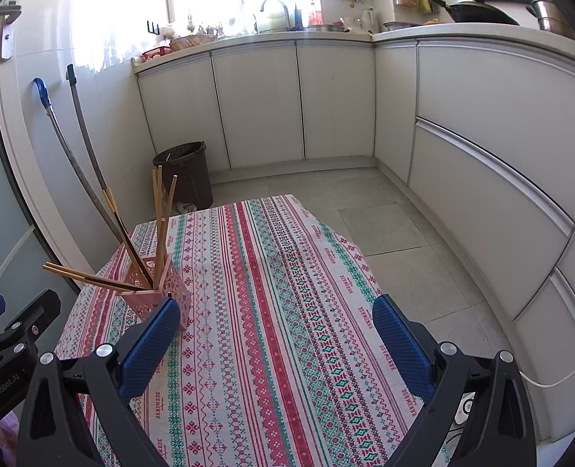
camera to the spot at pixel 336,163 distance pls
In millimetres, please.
1292 millimetres.
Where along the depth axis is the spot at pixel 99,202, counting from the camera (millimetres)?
528 millimetres.
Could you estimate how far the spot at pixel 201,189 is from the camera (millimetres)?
1039 millimetres.
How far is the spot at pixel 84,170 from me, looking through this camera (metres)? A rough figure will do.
0.56 metres.
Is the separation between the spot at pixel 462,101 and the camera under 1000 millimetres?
Yes.
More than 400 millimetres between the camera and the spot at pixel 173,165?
Yes.
